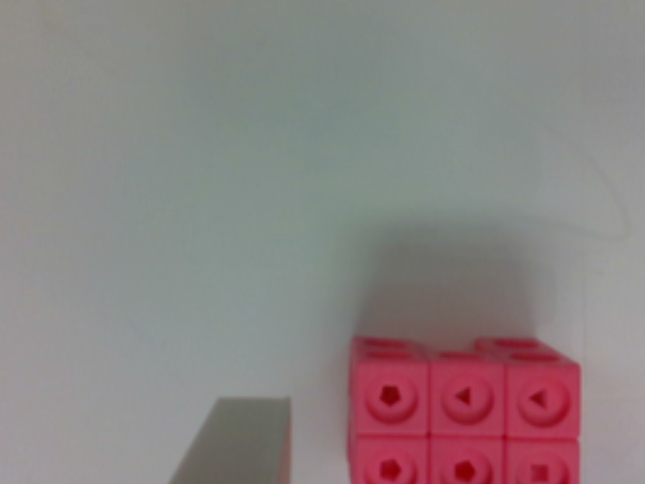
please estimate depth for the pink block seen at (463, 443)
About 19.6 cm.
What's the camera depth reading for pixel (13, 13)?
About 23.0 cm.
Using depth, how far is the pink block seen at (463, 443) from pixel (271, 353)?
About 6.7 cm.
What's the range from the camera to pixel (488, 193)?
About 23.1 cm.
Less than 9.4 cm between the lens and pixel (429, 212)?
Nope.
Along the viewing direction, how far away is pixel (271, 353)?
About 23.3 cm.
